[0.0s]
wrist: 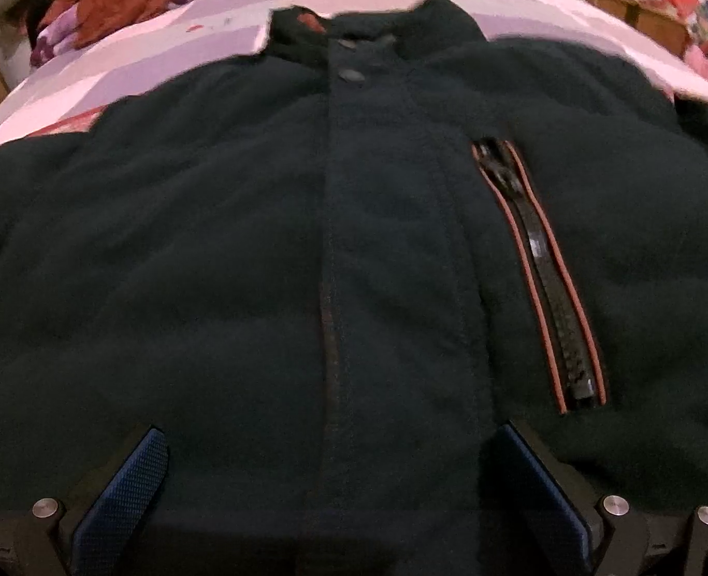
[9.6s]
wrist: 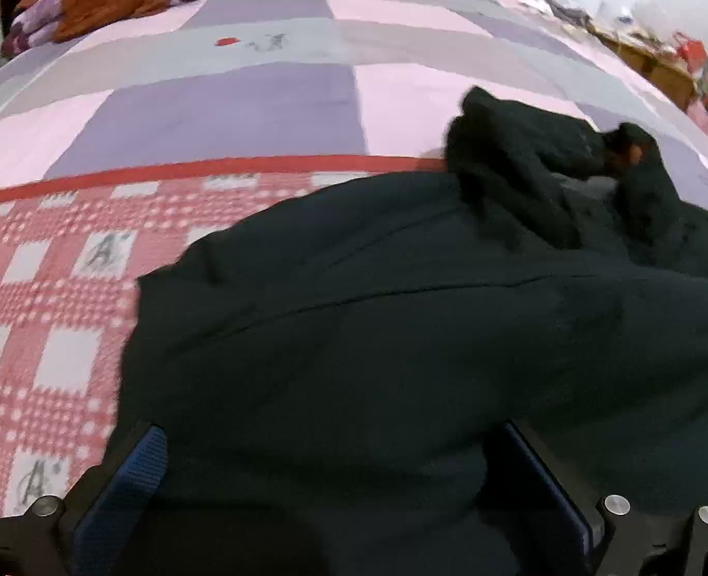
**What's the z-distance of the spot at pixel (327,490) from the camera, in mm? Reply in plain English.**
Close to 85 mm.

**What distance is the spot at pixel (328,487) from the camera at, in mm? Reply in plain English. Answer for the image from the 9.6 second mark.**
Depth: 86 mm.

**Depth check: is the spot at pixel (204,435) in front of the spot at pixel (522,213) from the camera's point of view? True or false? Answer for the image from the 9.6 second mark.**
true

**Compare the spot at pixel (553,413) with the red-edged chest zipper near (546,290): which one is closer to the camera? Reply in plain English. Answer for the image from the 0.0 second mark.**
The spot at pixel (553,413) is nearer the lens.

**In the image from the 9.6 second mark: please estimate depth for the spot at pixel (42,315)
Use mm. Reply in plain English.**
123 mm from the camera.

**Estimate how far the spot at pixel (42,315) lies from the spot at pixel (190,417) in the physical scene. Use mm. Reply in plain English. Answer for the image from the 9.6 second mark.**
I'd say 122 mm.

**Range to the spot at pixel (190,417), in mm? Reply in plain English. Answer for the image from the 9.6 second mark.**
Depth: 93 mm.

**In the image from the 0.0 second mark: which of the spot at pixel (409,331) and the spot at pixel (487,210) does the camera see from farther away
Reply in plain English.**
Looks like the spot at pixel (487,210).

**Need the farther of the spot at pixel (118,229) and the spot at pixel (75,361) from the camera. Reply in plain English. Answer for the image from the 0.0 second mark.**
Farther: the spot at pixel (118,229)

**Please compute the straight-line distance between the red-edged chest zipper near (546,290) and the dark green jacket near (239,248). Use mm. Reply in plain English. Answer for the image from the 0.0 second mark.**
About 133 mm, straight-line.

